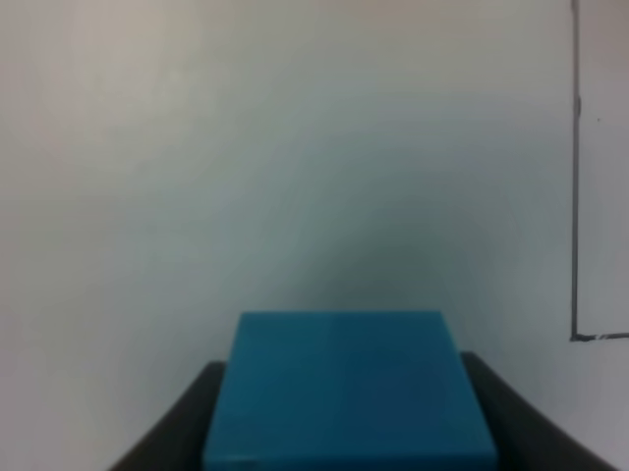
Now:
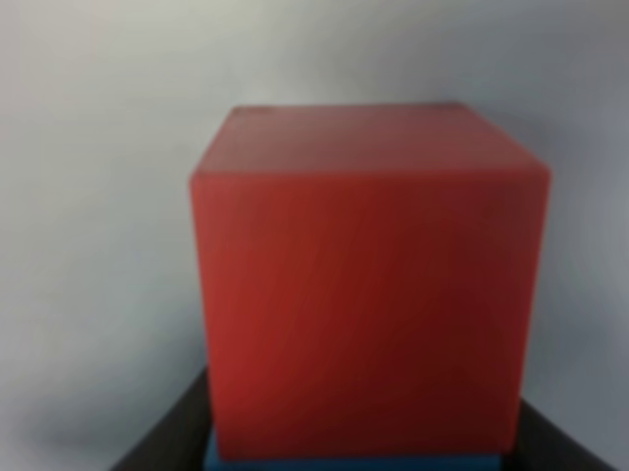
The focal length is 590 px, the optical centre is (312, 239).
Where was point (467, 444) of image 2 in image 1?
out of view
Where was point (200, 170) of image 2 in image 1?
moved
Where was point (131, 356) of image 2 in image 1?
[234, 42]
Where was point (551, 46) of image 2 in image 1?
out of view
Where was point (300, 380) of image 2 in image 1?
out of view
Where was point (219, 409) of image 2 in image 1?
out of view
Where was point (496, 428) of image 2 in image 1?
out of view
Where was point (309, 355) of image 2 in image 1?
out of view
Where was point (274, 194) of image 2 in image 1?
out of view
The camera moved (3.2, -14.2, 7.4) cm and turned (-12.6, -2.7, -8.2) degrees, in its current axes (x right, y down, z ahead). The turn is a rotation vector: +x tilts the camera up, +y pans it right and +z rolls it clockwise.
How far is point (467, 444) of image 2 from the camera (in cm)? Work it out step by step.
In image 1: out of view, so can't triangulate
Depth by eye ≈ 8.6 cm
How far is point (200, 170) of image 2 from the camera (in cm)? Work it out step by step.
In image 1: it moved, so can't triangulate
Depth by eye ≈ 6.9 cm
